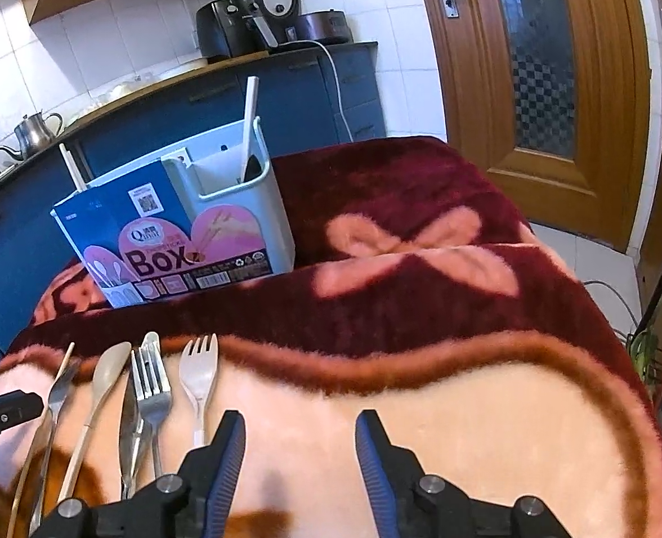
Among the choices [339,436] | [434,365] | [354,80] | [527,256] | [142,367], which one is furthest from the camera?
[354,80]

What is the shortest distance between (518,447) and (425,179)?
11.37 inches

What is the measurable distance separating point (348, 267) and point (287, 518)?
6.69 inches

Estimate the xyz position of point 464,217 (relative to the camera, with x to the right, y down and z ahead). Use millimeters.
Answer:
(120, -49, 293)

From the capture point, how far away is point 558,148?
109.2cm

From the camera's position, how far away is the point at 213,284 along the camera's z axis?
0.869ft

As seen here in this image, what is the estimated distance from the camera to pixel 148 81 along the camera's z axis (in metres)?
0.888

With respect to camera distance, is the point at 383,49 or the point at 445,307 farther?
the point at 383,49

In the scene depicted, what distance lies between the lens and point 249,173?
231 mm

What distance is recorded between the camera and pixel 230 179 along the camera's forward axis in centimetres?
27.4

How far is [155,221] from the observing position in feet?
0.730

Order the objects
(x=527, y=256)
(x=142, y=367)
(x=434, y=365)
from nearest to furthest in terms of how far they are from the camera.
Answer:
1. (x=434, y=365)
2. (x=142, y=367)
3. (x=527, y=256)

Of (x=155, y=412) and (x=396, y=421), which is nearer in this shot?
(x=396, y=421)

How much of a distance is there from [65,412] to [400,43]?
1.567 metres

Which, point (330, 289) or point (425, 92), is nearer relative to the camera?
point (330, 289)

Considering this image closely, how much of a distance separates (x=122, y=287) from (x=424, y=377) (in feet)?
0.831

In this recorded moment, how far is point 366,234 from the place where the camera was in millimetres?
306

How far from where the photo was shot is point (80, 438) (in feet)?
0.505

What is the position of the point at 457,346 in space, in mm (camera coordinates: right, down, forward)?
(69, 40, 174)

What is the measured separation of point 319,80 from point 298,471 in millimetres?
1218

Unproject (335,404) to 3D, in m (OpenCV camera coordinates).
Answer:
(0.003, 0.066, 0.159)

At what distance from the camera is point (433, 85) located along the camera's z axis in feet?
4.152

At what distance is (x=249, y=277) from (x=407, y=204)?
0.524ft
